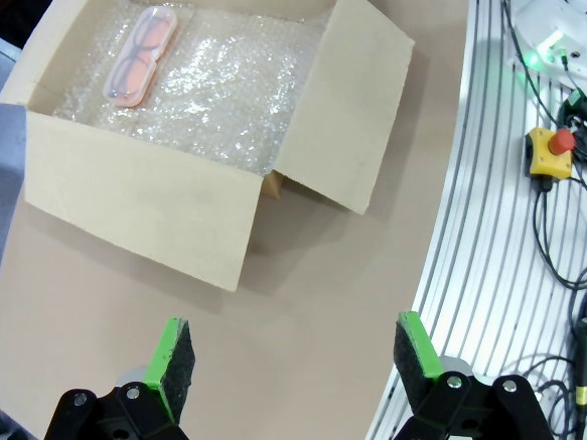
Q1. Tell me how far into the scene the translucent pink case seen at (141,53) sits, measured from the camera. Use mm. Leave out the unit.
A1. 445

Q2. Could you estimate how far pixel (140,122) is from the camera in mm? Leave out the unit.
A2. 451

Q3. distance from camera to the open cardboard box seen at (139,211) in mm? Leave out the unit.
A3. 333

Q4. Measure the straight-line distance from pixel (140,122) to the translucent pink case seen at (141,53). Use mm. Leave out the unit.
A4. 102

